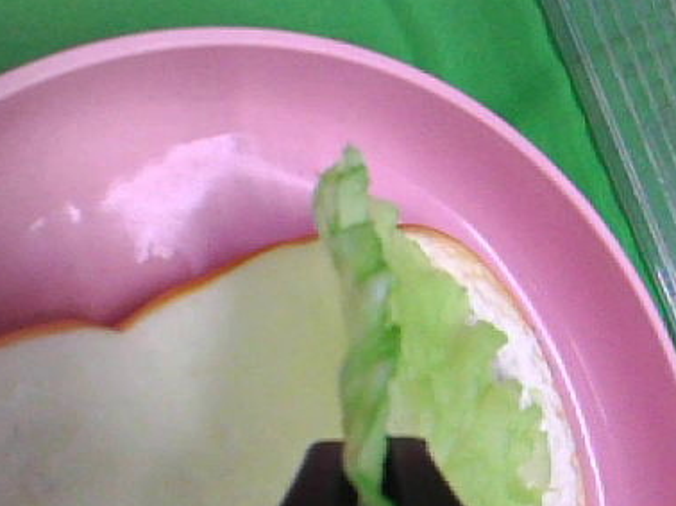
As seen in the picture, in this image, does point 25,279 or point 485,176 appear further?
point 485,176

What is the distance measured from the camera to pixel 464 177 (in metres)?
0.204

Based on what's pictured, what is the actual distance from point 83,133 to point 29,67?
20 millimetres

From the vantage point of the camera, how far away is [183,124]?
0.574 ft

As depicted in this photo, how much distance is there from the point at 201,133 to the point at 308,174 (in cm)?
2.6

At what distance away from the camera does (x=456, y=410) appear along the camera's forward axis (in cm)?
17.7

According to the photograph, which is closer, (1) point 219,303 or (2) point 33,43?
(1) point 219,303

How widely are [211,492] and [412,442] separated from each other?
45 mm

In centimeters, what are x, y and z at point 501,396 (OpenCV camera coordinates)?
(3.4, 3.0, 18.3)

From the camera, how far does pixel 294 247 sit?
0.169m

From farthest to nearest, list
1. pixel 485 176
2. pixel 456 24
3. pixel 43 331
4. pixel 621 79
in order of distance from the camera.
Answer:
pixel 621 79 → pixel 456 24 → pixel 485 176 → pixel 43 331

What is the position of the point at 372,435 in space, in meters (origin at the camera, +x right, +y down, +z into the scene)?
(0.004, 0.023, 0.108)

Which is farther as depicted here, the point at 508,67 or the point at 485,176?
the point at 508,67

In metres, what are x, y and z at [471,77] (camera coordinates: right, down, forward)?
(0.037, -0.048, 0.243)

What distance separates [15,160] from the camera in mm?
154

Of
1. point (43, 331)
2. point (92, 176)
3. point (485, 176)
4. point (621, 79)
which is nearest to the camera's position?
point (43, 331)

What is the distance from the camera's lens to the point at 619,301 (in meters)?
0.213

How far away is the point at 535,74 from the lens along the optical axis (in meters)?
0.258

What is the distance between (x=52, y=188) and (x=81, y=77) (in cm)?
2.3

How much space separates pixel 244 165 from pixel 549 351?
89 millimetres

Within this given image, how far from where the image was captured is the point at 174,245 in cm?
17.8

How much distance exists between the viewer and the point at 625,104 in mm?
268
